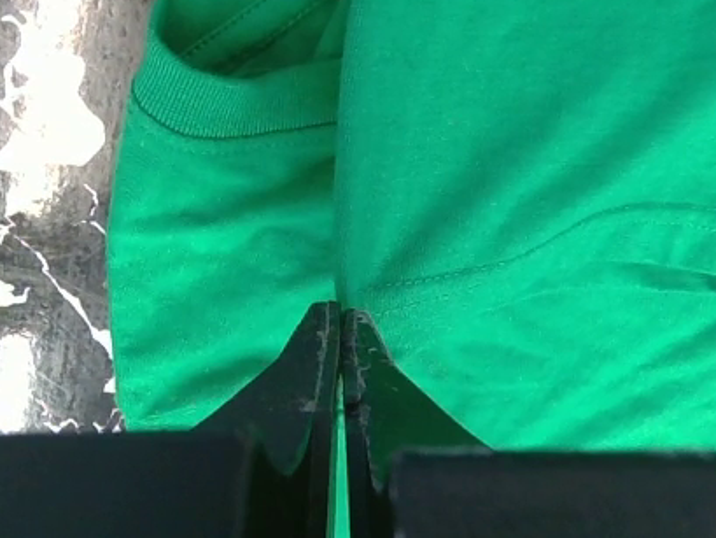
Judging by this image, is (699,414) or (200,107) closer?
(200,107)

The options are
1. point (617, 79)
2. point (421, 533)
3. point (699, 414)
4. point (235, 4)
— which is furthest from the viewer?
point (699, 414)

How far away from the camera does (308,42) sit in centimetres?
16.6

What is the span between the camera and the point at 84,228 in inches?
7.47

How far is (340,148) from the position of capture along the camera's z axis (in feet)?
0.571

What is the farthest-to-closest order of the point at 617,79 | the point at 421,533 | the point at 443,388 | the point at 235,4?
the point at 443,388 > the point at 617,79 > the point at 235,4 > the point at 421,533

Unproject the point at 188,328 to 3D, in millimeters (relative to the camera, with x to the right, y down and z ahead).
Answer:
(-50, 18, 203)

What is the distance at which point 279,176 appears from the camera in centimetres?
18.0

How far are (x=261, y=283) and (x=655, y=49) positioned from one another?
4.89 inches

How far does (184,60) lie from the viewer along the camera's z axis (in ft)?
0.527

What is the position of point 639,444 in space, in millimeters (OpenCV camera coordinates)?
(109, 68, 267)

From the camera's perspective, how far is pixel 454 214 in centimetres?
19.1

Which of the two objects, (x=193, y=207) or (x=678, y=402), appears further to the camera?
(x=678, y=402)

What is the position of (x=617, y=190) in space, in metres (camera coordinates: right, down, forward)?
(0.075, -0.023, 0.198)

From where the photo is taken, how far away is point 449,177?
0.186 metres

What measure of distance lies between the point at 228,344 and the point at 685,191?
146mm

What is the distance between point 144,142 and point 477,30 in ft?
0.289

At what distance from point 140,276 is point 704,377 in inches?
7.88

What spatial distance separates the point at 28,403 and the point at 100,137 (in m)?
0.100

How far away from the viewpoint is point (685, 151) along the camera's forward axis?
19.4 centimetres

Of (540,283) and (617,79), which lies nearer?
(617,79)

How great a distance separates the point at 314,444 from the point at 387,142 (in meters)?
0.112

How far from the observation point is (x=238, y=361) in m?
0.213
